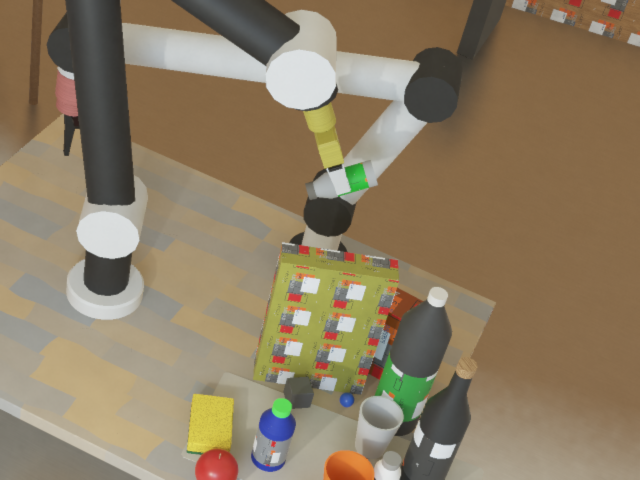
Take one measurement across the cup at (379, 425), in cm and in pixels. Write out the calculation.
Real span ≈ 10.4 cm
Opposite edges: (375, 458), (383, 397)
Apparent span = √((383 - 375)² + (458 - 397)²) = 62 px
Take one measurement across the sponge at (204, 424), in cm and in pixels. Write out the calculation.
Real span ≈ 7.0 cm
Opposite edges: (189, 423), (231, 427)
Apparent span = √((231 - 189)² + (427 - 423)²) = 42 px
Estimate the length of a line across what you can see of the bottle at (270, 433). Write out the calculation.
Real span ≈ 5.9 cm
Opposite edges: (257, 430), (291, 439)
Apparent span = √((291 - 257)² + (439 - 430)²) = 35 px
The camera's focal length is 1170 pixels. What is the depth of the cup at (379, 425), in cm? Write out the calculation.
Distance = focal length · real span / apparent span = 1170 · 10.4 / 62 = 196.3 cm
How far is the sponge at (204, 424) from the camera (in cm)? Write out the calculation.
Distance = focal length · real span / apparent span = 1170 · 7.0 / 42 = 195.0 cm
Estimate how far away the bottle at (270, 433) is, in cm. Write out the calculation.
Distance = focal length · real span / apparent span = 1170 · 5.9 / 35 = 197.2 cm
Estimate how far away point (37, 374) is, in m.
1.999
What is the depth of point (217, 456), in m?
1.863
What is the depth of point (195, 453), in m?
1.936
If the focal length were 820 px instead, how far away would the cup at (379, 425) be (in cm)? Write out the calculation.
Distance = focal length · real span / apparent span = 820 · 10.4 / 62 = 137.5 cm
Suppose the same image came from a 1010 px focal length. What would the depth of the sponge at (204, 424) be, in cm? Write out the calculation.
Distance = focal length · real span / apparent span = 1010 · 7.0 / 42 = 168.3 cm
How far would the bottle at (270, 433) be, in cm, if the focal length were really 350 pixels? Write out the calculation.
Distance = focal length · real span / apparent span = 350 · 5.9 / 35 = 59.0 cm
